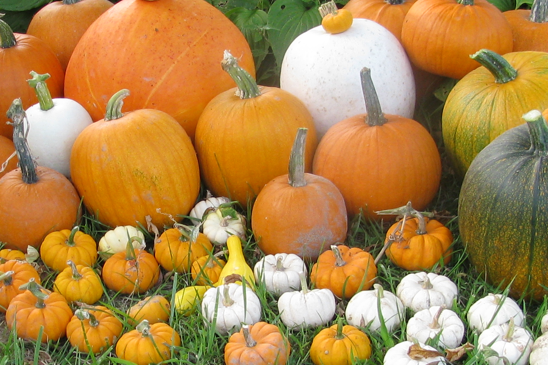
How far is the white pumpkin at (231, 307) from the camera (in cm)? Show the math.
Edge pixels: (204, 319), (255, 293)
Real size ≈ 15.9 cm
Apparent size = √((255 − 204)² + (319 − 293)²) = 57 px
Focal length ≈ 1050 px
Depth = focal length × real size ÷ apparent size = 1050 × 15.9 ÷ 57 = 292.9 cm
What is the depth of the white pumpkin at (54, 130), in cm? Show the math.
Edge pixels: (46, 73), (46, 166)
Real size ≈ 30.9 cm
Apparent size = 166 − 73 = 93 px
Depth = focal length × real size ÷ apparent size = 1050 × 30.9 ÷ 93 = 348.9 cm
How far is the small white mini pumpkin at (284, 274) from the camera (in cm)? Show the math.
Edge pixels: (254, 272), (307, 272)
Real size ≈ 15.3 cm
Apparent size = 307 − 254 = 53 px
Depth = focal length × real size ÷ apparent size = 1050 × 15.3 ÷ 53 = 303.1 cm
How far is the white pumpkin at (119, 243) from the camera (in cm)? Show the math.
Edge pixels: (98, 246), (145, 234)
Real size ≈ 14.8 cm
Apparent size = √((145 − 98)² + (246 − 234)²) = 49 px
Depth = focal length × real size ÷ apparent size = 1050 × 14.8 ÷ 49 = 317.1 cm
